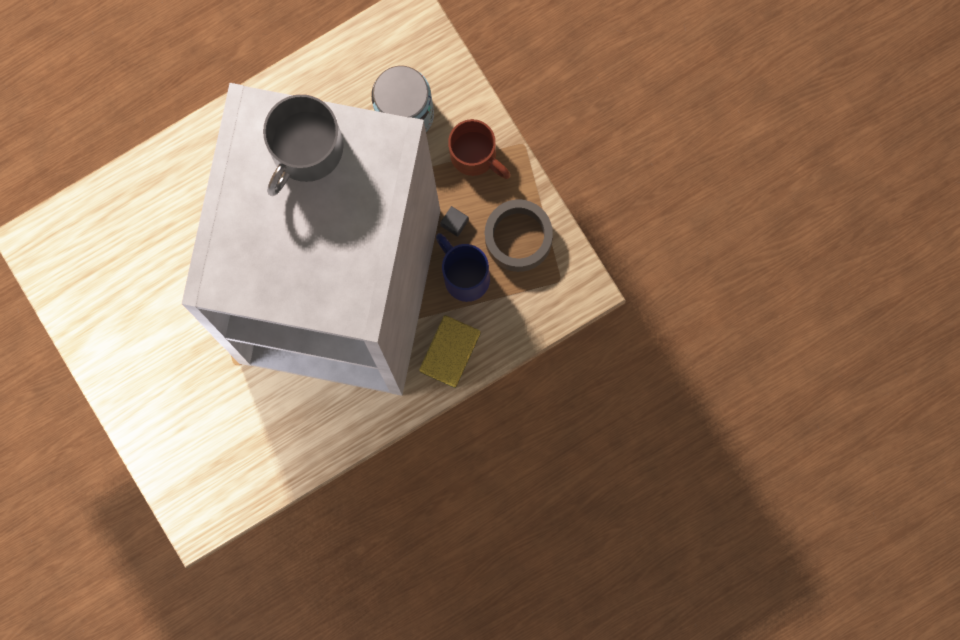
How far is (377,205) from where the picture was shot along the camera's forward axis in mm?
2928

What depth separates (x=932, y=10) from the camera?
13.874 ft

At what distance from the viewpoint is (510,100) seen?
166.14 inches

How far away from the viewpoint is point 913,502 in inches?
161.69

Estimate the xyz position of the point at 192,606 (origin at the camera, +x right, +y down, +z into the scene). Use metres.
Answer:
(-0.497, 0.496, 4.104)

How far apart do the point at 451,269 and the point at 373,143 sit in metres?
0.605

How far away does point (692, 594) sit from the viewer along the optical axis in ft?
13.424

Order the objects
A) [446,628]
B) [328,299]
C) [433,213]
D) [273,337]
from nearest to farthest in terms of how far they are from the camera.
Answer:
[328,299] → [273,337] → [433,213] → [446,628]

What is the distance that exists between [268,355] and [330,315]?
0.600 metres

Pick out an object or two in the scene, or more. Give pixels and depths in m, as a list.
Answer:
- mug [301, 140]: 2.937 m

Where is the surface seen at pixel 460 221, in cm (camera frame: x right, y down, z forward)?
(-2.9, -14.5, 350.3)

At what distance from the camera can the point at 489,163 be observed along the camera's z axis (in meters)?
3.508

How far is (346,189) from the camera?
293.2 cm

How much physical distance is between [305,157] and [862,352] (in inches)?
59.90

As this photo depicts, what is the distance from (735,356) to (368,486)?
68.0cm

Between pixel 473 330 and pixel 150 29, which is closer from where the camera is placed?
pixel 473 330

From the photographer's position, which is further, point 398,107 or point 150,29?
point 150,29

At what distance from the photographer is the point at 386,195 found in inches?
115.34
